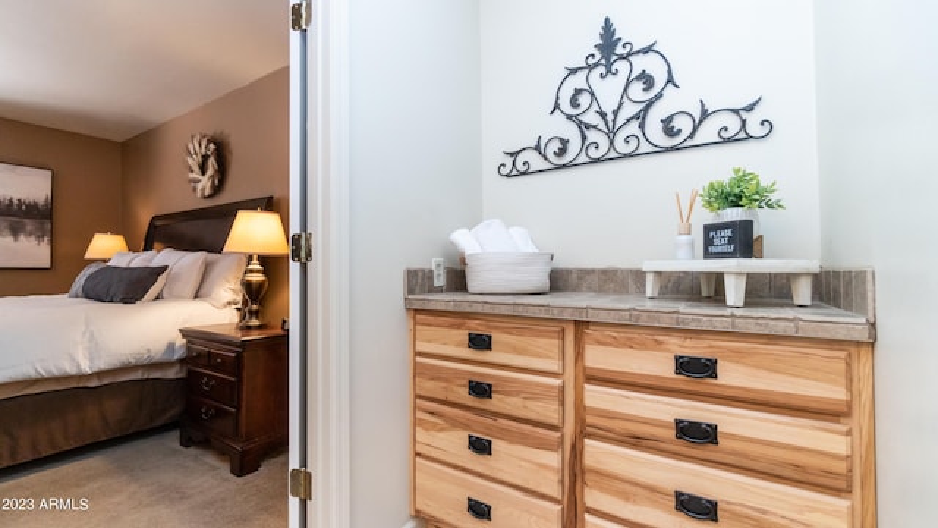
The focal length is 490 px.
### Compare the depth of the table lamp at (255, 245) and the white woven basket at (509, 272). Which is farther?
table lamp

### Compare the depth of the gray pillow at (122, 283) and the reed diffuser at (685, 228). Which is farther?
gray pillow

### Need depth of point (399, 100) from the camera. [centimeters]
175.8

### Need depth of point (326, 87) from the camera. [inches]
60.9

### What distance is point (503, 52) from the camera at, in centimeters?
218.3

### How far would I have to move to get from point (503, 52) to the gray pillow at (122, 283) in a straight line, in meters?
2.759

